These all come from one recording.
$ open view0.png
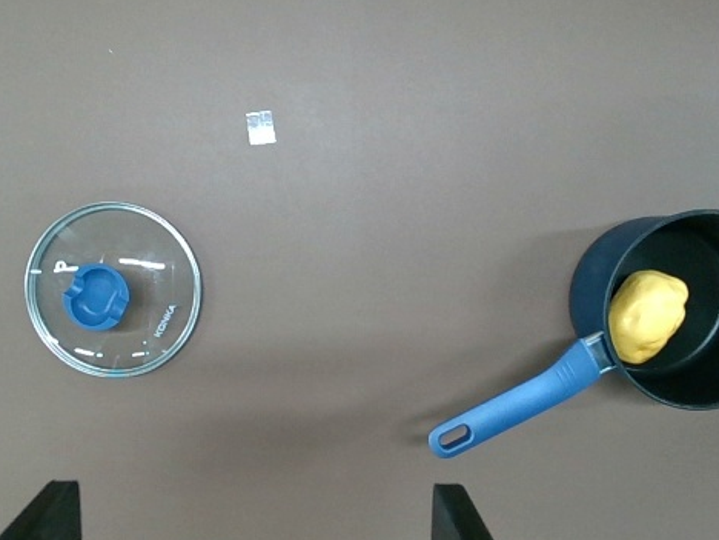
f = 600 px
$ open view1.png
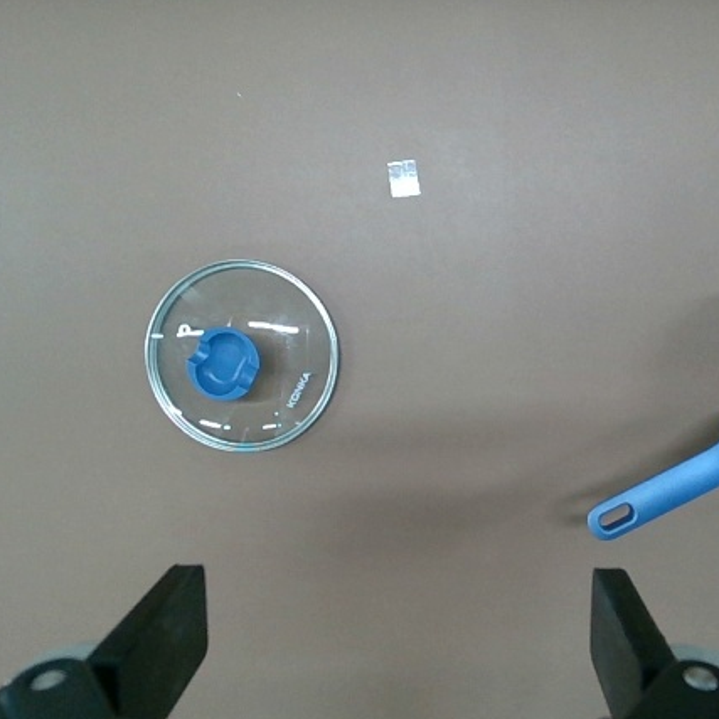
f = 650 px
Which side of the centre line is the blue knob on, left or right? left
